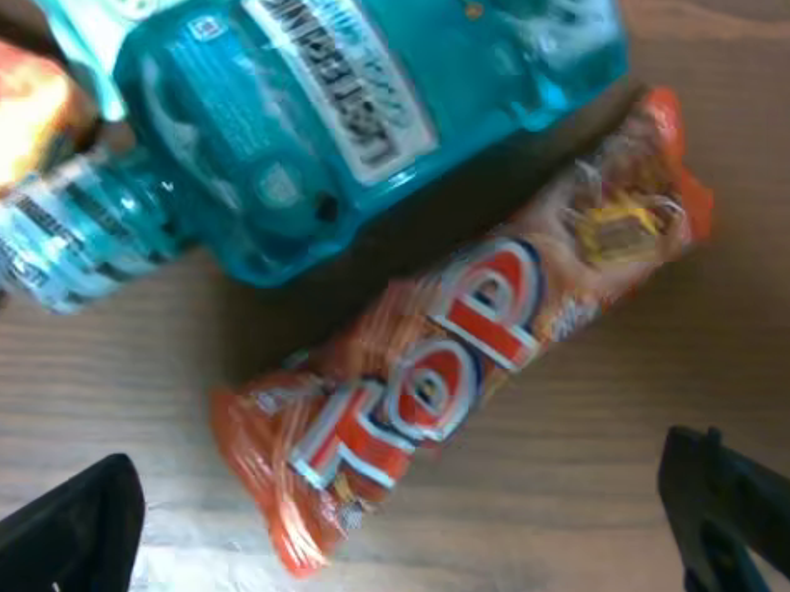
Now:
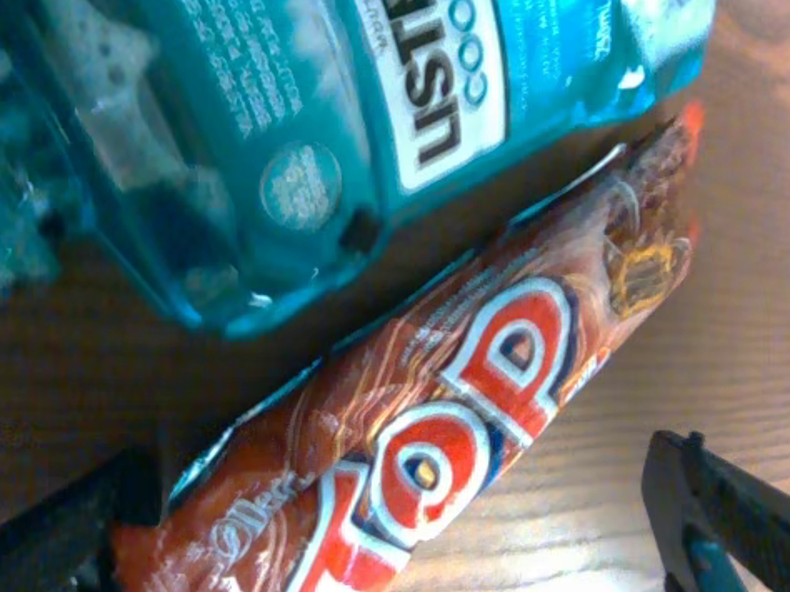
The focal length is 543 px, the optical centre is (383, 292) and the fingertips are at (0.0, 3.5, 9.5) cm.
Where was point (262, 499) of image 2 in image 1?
[295, 388]
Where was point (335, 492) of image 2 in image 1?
[352, 395]
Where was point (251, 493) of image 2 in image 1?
[287, 383]
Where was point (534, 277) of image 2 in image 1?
[499, 240]
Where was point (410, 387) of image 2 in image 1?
[407, 326]
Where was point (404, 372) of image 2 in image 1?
[401, 315]
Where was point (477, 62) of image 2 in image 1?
[398, 101]
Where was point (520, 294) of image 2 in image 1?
[487, 253]
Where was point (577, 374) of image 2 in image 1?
[551, 311]
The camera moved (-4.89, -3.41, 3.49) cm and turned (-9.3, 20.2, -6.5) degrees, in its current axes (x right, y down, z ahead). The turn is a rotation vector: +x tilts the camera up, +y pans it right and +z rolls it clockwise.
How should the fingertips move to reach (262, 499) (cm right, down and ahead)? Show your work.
Same point in image 1: (295, 388)
Lens distortion: small
With the camera's turn undone = (295, 388) rotated by (9.3, -20.2, 6.5) degrees = (73, 281)
Parallax in y = 281 - 499 = -218 px
Pixels from centre = 281 - 292 = -11 px
Depth = (focal length * move down - pixels from centre * move ahead) / parallax = (543 * (-3.41) - (-11) * 3.49) / (-218) = (-1851.63 - (-38.39)) / (-218) = -1813.24 / (-218) = 8.3 cm
Right of the camera = (x - centre x) * depth / focal length = (262 - 383) * 8.3 / 543 = -1.8 cm
Down from the camera = (y - centre y) * depth / focal length = (499 - 292) * 8.3 / 543 = 3.2 cm
Offset = (right, down, depth) - fingertips = (-1.8, 3.2, 8.3) - (0.0, 3.5, 9.5) = (-1.8, -0.3, -1.2) cm
Between the fingers? yes
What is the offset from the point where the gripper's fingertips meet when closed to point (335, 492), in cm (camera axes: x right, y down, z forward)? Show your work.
Same point in image 1: (352, 395)
Lens distortion: small
With the camera's turn undone = (352, 395) rotated by (9.3, -20.2, 6.5) degrees = (142, 294)
Parallax in y = 294 - 492 = -198 px
Pixels from centre = 294 - 292 = 2 px
Depth = (focal length * move down - pixels from centre * move ahead) / parallax = (543 * (-3.41) - 2 * 3.49) / (-198) = (-1851.63 - 6.98) / (-198) = -1858.61 / (-198) = 9.4 cm
Right of the camera = (x - centre x) * depth / focal length = (335 - 383) * 9.4 / 543 = -0.8 cm
Down from the camera = (y - centre y) * depth / focal length = (492 - 292) * 9.4 / 543 = 3.5 cm
Offset = (right, down, depth) - fingertips = (-0.8, 3.5, 9.4) - (0.0, 3.5, 9.5) = (-0.8, 0.0, -0.1) cm
Between the fingers? yes
